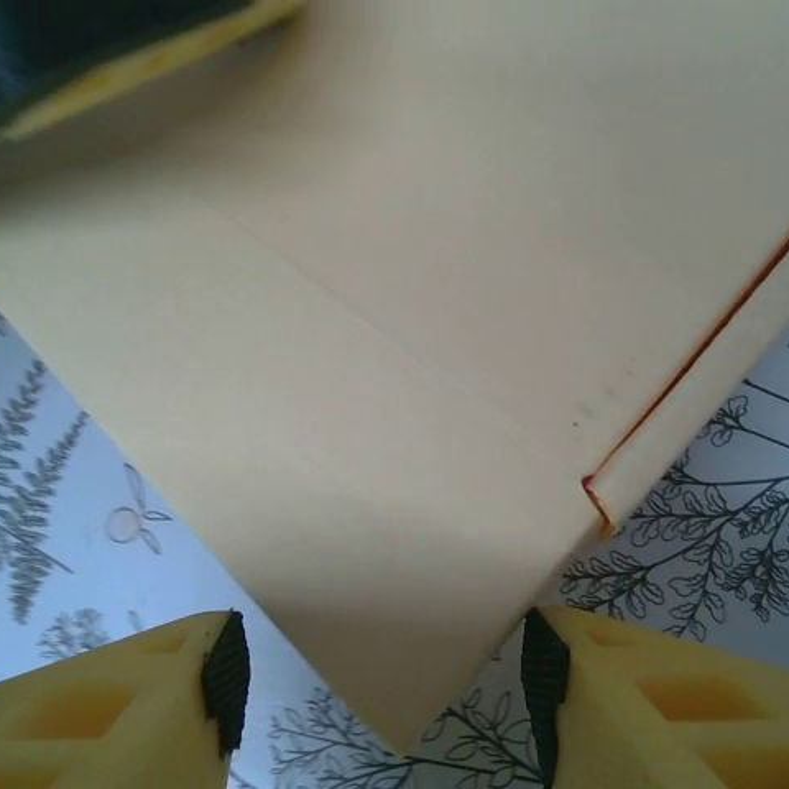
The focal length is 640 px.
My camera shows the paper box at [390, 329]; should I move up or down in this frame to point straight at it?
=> Up
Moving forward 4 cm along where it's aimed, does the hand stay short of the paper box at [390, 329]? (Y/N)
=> N
